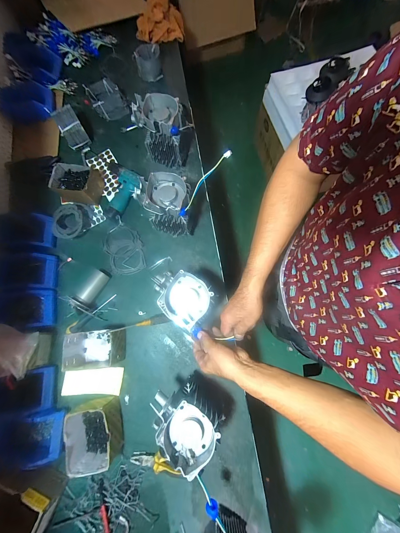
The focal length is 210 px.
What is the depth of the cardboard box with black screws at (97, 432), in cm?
58.2
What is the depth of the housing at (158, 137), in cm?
72.1
